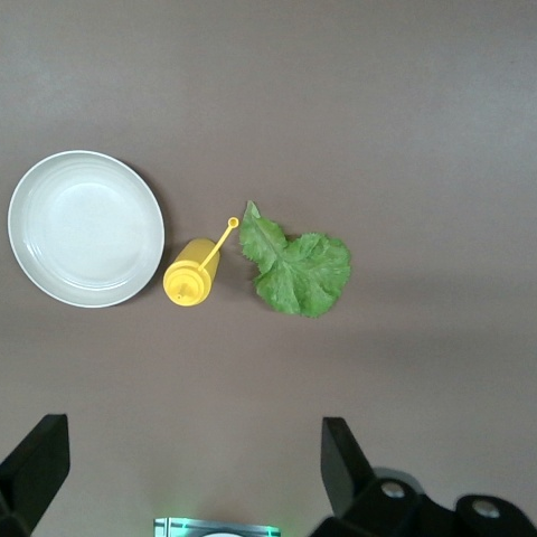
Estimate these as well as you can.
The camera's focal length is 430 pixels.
The lettuce leaf at (305, 271): lateral and vertical shift needed to align the TCP? In cm, please.
=> Right 11.3 cm and up 1.4 cm.
Determine the axial distance between the fingertips and the lettuce leaf at (305, 271). In cm, please.
=> Around 38.4 cm.
